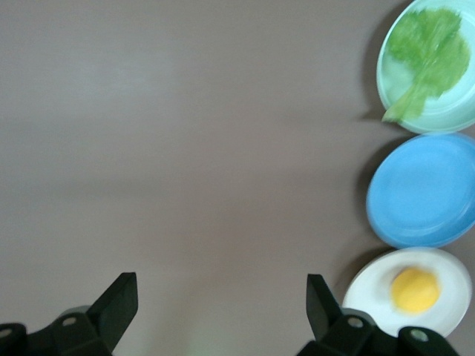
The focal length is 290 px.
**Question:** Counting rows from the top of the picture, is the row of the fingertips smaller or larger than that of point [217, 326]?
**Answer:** The row number is smaller for the fingertips.

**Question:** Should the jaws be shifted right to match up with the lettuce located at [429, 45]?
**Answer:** Yes.

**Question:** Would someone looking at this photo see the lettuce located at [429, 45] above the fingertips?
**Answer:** Yes.

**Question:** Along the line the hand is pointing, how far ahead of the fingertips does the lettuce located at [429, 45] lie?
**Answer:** Close to 25.4 cm.

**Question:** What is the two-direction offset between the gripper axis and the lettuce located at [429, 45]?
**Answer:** Move 27.4 cm right and 23.0 cm up.

